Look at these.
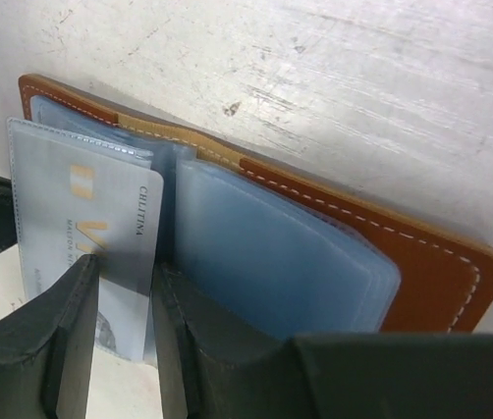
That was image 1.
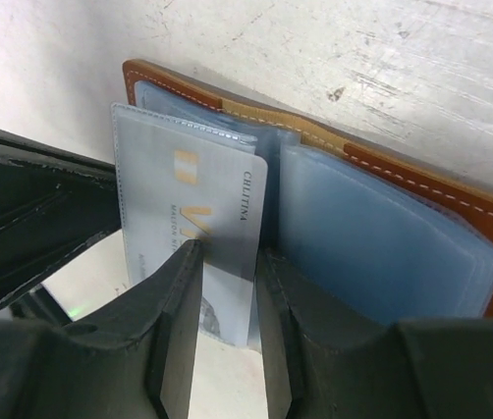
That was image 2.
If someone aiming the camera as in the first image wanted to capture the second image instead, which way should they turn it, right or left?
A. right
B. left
B.
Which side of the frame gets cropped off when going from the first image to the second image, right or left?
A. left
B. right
B.
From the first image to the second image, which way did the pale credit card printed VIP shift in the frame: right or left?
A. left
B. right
B.
